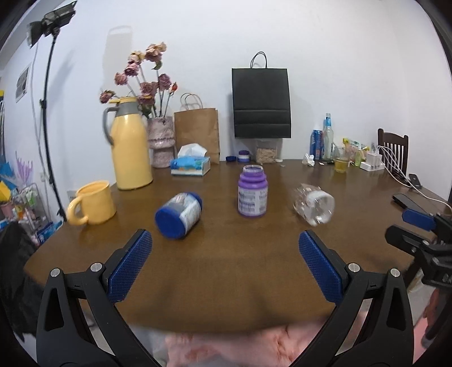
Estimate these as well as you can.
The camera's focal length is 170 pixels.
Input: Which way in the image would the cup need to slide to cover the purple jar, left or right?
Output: right
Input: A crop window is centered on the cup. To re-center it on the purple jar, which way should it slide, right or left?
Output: right
